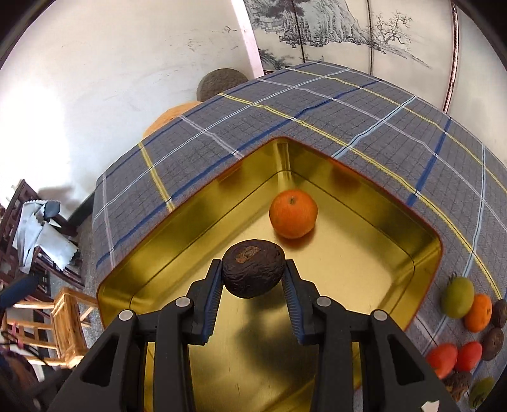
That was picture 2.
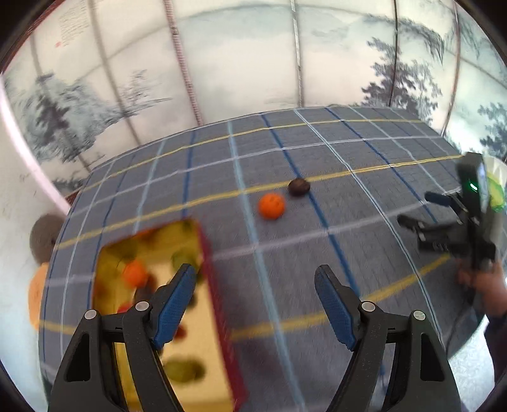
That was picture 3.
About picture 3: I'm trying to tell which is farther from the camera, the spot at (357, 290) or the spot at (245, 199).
the spot at (245, 199)
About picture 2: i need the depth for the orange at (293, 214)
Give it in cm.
roughly 14.8 cm
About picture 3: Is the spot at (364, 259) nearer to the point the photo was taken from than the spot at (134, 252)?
yep
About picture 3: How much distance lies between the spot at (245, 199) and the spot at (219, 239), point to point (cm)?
roughly 8.2 cm
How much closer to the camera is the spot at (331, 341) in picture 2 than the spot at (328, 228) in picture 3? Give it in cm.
20.7 cm
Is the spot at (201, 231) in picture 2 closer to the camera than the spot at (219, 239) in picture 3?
yep
